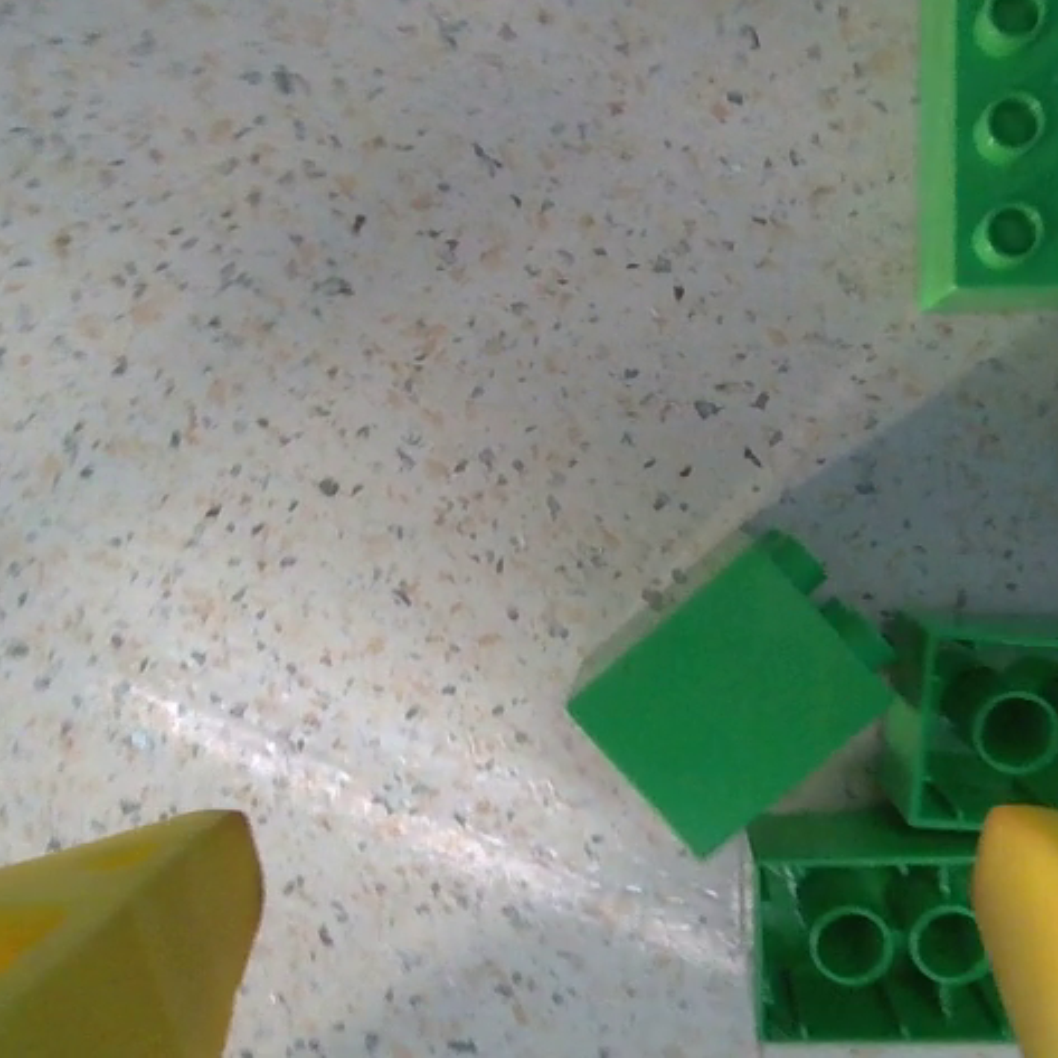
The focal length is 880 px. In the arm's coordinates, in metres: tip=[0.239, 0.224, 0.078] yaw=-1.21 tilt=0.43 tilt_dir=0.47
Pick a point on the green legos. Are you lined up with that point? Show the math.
Green legos: at (728, 694)
Where the gripper would land: (627, 755)
Gap right in the picture ≈ 0.015 m
Gap up in the picture ≈ 0.009 m
Picture right, in the arm's axes = (cos(yaw), sin(yaw)) = (cos(-1.21), sin(-1.21)) = (0.353, -0.936)
Picture up, in the arm's axes = (-sin(yaw), cos(yaw)) = (0.936, 0.353)
Move = gap right * picture right + gap up * picture up = 0.015 * (0.353, -0.936) + 0.009 * (0.936, 0.353) = (0.014, -0.011) m
Target = tip + move = (0.239, 0.224) + (0.014, -0.011) = (0.253, 0.213) m
Distance to move = sqrt(0.014^2 + (-0.011)^2) = 0.018 m
Lined up (within 0.02 m)? 0.018 < 0.02, so yes
